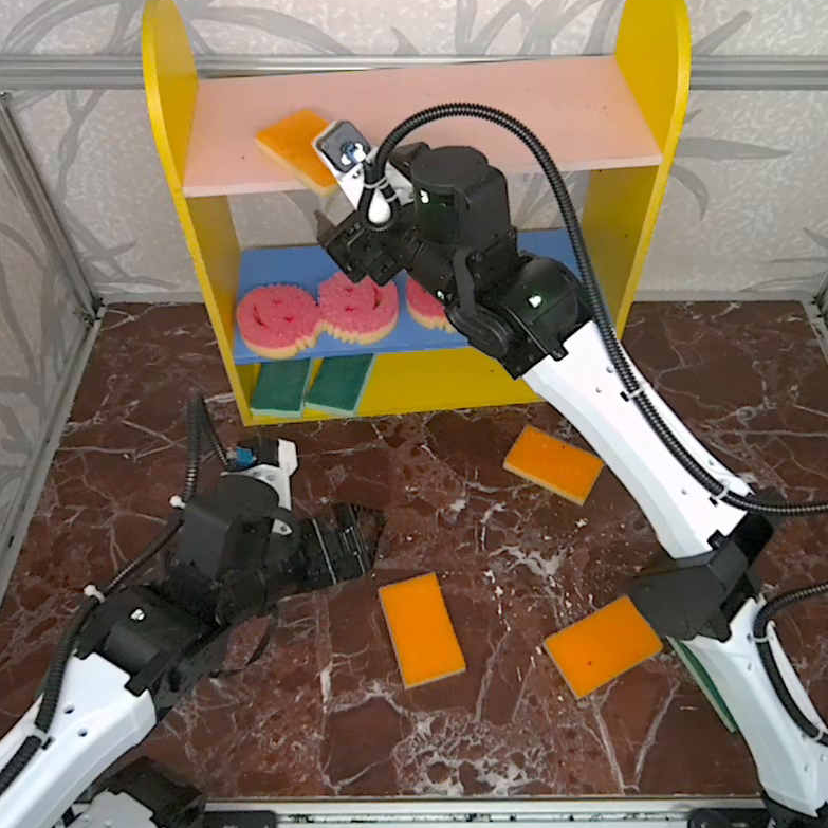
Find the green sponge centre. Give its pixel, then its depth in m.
(337, 389), 1.095 m
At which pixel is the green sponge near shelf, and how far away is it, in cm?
(279, 384), 109.7 cm
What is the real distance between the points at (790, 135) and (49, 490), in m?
1.10
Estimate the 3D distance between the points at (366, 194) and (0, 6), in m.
0.60
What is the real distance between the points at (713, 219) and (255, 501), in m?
0.88
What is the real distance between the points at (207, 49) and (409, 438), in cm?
56.1
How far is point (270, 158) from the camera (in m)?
0.79
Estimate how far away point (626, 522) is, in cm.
98.8
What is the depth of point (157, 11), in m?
0.74
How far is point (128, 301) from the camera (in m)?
1.28
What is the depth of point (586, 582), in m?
0.94
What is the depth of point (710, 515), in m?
0.55
